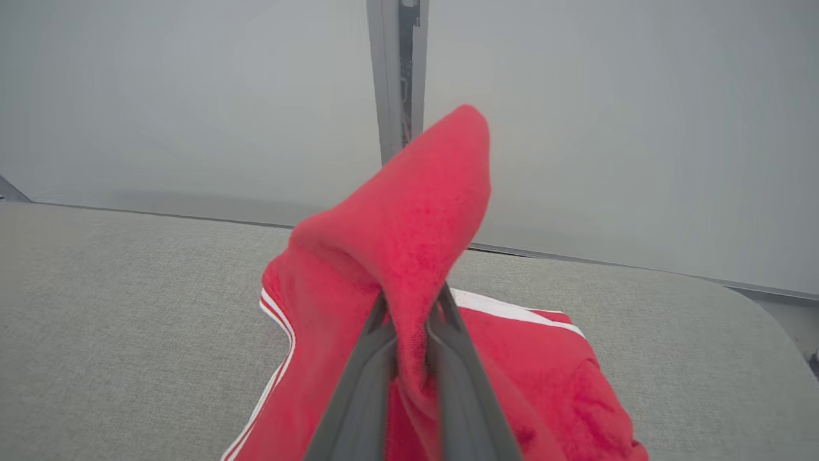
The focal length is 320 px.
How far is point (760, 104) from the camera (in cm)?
37.4
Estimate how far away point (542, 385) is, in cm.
20.9
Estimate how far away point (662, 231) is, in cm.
56.9
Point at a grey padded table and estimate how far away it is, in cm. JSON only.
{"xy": [128, 320], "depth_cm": 25.7}
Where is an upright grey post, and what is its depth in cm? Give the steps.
Location: (392, 63)
Endpoints: (373, 82), (424, 82)
Size in pixels = 424 − 373 = 51 px
Real size ≈ 7.0 cm
Distance from the camera = focal length × real size / size in pixels = 320 × 7.0 / 51 = 43.9 cm
